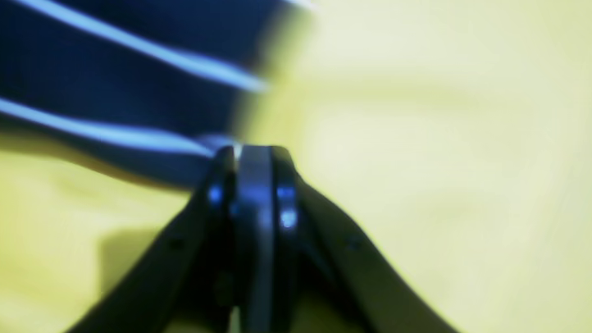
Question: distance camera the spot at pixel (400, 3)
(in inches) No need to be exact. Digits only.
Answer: 8

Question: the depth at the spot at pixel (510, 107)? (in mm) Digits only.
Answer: 239

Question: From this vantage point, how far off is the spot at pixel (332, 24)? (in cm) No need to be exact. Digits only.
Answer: 20

